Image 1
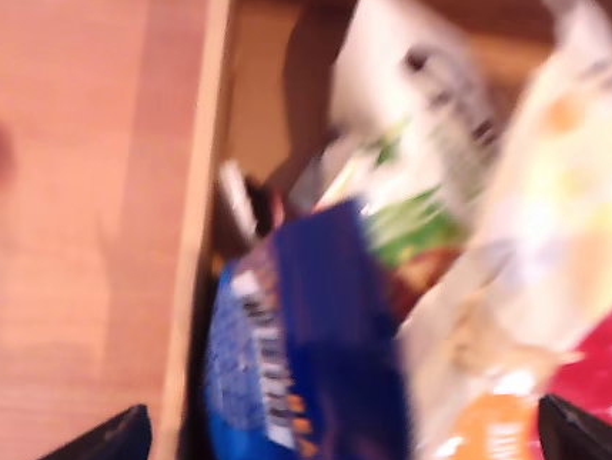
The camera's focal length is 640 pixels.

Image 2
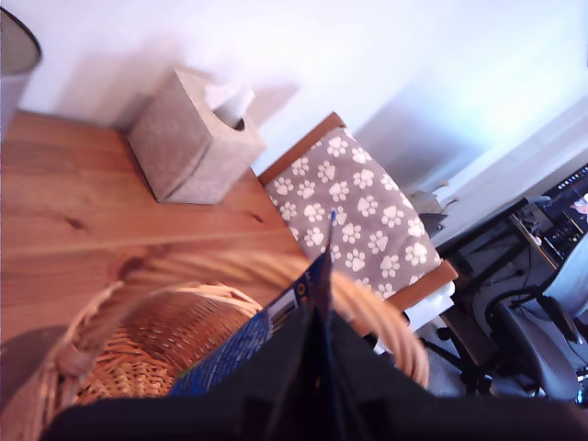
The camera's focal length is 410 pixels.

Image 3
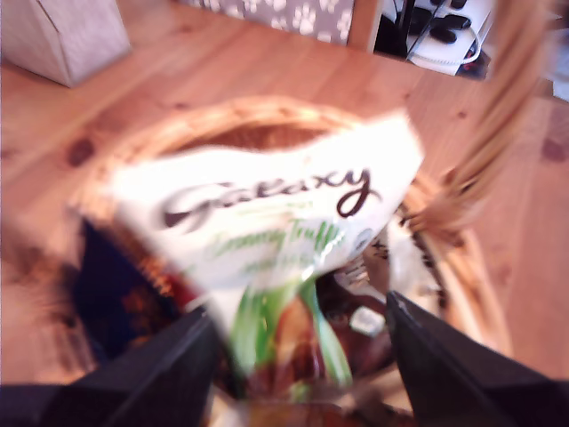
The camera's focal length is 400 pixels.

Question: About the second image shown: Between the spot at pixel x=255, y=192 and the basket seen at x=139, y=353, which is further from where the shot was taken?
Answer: spot at pixel x=255, y=192

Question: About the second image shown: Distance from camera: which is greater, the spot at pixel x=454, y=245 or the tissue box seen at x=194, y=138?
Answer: spot at pixel x=454, y=245

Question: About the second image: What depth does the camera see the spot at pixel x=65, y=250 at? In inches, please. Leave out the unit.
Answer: 15.3

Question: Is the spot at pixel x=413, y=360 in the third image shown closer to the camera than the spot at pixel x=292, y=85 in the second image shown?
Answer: yes

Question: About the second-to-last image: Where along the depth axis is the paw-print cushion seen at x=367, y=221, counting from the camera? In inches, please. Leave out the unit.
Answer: 25.0

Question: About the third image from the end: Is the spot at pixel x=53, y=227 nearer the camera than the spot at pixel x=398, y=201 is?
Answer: no

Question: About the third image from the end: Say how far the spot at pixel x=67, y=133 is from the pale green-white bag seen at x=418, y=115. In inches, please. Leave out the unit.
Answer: 4.7

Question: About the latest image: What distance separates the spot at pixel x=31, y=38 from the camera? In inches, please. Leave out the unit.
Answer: 17.9

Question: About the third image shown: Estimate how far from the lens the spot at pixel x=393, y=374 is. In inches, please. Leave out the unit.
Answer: 7.6

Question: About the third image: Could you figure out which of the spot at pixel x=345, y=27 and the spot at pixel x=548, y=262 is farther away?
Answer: spot at pixel x=345, y=27

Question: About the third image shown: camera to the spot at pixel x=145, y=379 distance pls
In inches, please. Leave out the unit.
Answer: 3.2

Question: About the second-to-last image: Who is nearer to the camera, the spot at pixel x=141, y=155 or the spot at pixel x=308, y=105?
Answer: spot at pixel x=141, y=155

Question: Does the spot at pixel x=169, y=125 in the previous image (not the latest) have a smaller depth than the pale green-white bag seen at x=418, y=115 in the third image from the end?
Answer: no

